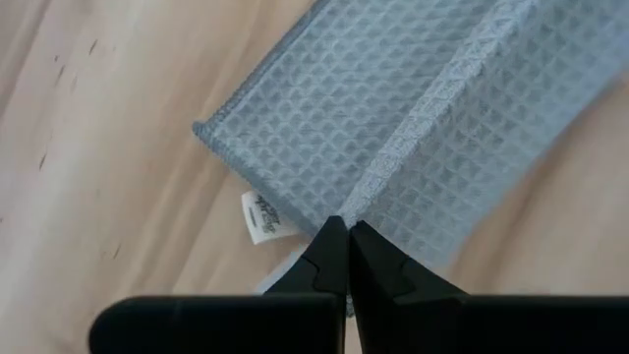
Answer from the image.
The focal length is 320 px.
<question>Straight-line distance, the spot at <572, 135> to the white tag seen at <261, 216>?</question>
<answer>Looks like 0.143 m.</answer>
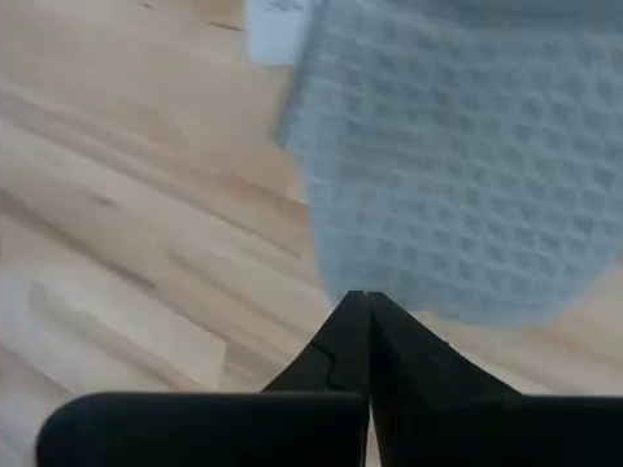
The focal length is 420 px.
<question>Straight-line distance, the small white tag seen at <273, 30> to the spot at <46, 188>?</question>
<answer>Looks like 0.209 m.</answer>
